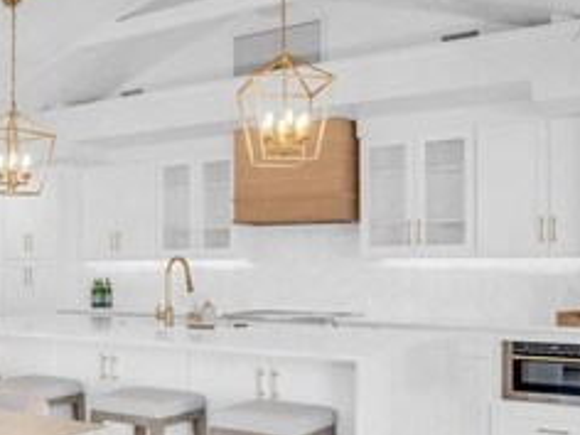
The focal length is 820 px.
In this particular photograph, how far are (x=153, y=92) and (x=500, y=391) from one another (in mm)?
3573

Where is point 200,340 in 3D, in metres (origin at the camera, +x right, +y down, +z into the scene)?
(-0.42, 0.57, 3.81)

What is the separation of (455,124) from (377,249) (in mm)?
1044

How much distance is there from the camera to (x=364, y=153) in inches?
259

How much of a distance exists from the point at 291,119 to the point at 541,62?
7.01 feet

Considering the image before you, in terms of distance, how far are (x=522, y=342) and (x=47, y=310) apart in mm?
4485

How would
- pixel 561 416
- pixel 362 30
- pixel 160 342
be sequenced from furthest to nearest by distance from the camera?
1. pixel 362 30
2. pixel 561 416
3. pixel 160 342

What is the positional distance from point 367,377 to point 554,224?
298 cm

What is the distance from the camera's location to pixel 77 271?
799 centimetres

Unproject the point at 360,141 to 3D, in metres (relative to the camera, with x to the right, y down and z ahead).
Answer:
(0.49, -0.57, 6.59)

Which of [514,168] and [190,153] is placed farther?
[190,153]

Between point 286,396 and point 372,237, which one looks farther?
point 372,237

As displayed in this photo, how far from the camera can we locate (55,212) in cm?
802

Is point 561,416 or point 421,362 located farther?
point 561,416

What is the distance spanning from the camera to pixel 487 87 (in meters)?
5.79

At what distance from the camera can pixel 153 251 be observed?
751cm

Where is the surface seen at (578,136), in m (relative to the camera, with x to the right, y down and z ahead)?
(1.80, -0.51, 5.97)

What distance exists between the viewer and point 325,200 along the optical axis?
21.0ft

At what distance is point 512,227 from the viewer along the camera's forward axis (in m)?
6.07

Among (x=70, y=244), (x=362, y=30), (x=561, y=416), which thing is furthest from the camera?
(x=70, y=244)

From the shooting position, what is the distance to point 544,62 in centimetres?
559

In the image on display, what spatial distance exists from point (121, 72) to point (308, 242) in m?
2.31

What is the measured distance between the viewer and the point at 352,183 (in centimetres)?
652
